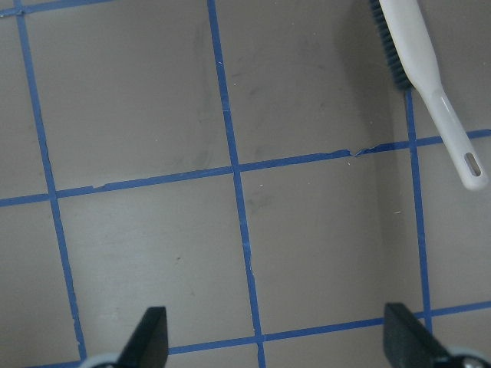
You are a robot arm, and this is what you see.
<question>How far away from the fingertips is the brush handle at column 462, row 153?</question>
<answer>341 millimetres.</answer>
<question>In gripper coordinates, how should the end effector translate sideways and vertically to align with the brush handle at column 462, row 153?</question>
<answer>Right by 229 millimetres, up by 70 millimetres.</answer>
